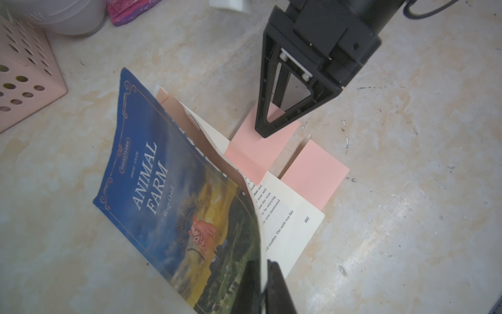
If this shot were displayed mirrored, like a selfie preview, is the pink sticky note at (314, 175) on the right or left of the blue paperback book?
left
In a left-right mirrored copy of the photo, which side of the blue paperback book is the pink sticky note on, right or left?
left
